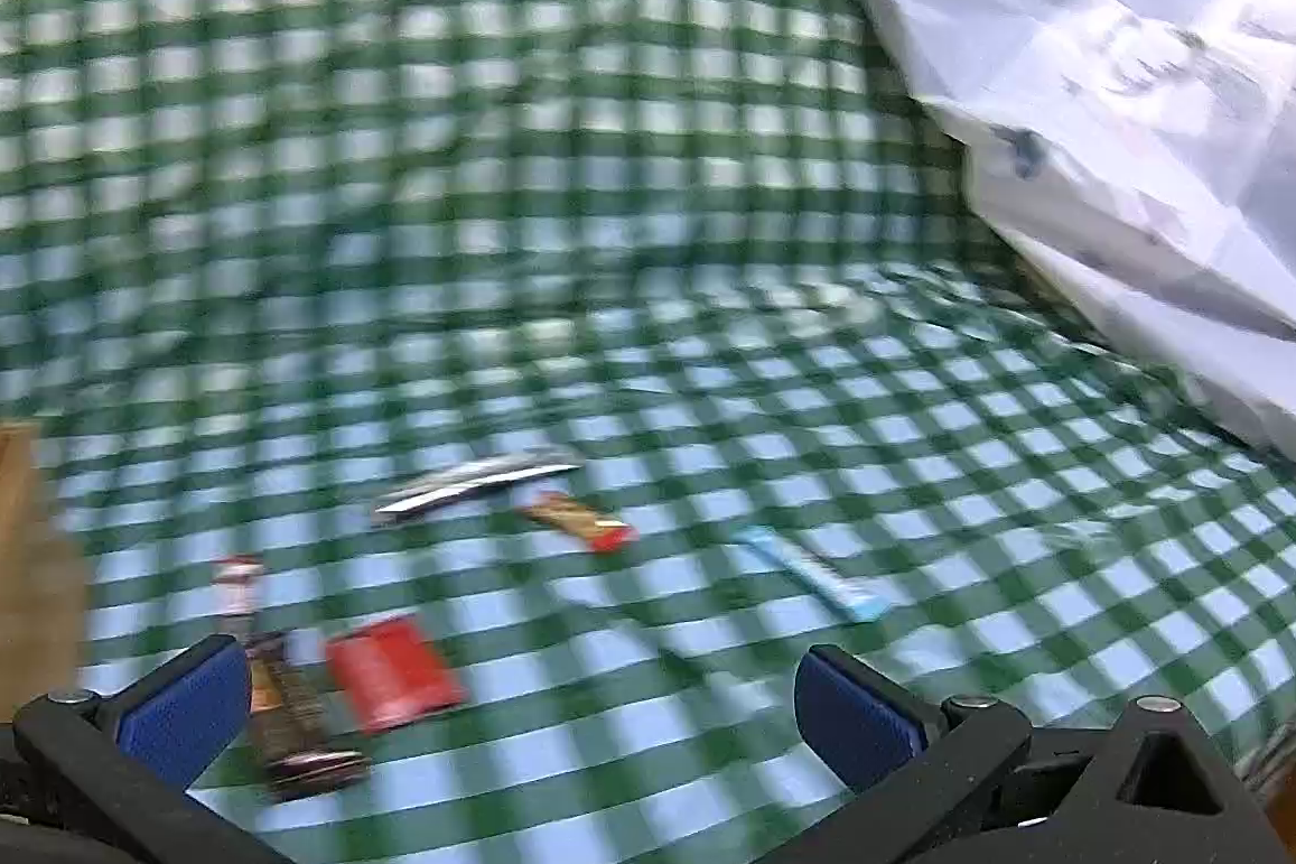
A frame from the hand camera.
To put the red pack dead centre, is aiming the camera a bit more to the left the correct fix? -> yes
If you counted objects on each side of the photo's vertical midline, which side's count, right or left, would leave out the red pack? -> right
